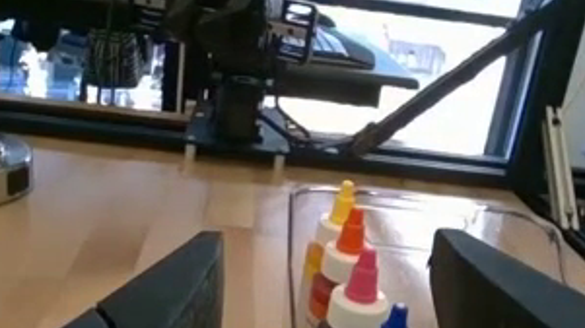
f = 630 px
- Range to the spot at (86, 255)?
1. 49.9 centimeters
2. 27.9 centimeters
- 1
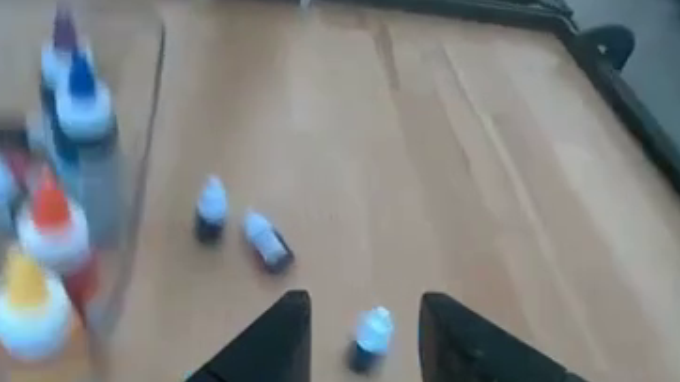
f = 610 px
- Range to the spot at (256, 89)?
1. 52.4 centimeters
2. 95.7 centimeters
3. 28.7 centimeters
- 1
